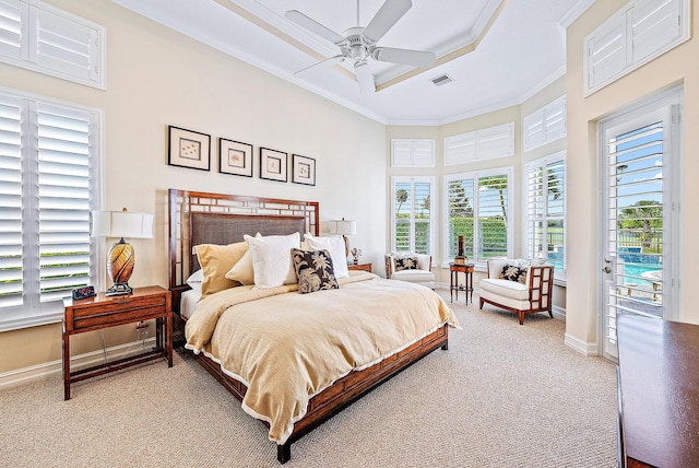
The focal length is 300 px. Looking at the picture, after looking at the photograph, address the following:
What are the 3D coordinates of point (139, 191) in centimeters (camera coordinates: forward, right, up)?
(296, -206, 41)

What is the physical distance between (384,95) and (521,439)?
477 centimetres

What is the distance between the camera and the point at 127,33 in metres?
2.87

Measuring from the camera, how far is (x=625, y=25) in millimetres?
2514

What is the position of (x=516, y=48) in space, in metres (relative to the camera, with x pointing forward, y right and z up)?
(3.71, 2.04, 2.27)

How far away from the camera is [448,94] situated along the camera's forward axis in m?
4.96

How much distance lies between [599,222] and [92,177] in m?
4.71

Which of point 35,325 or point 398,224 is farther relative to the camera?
point 398,224

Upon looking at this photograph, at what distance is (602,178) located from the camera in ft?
9.45

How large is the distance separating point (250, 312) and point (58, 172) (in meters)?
2.09

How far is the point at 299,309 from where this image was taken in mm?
2121

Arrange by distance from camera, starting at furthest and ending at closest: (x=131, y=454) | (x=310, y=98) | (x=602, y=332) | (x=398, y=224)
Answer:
(x=398, y=224) → (x=310, y=98) → (x=602, y=332) → (x=131, y=454)

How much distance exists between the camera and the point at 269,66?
3.97 meters

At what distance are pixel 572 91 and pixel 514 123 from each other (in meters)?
2.24

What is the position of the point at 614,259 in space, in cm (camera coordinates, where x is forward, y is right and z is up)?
(278, 243, -24)

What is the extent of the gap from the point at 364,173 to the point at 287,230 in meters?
2.13

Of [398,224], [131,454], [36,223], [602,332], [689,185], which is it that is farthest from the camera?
[398,224]

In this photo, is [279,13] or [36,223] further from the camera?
[279,13]

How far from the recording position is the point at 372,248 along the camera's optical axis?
580cm

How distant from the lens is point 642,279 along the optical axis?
8.25ft

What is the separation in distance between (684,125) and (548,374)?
2123 mm

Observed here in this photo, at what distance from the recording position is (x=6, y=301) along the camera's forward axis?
7.59ft

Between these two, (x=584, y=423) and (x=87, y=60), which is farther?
(x=87, y=60)
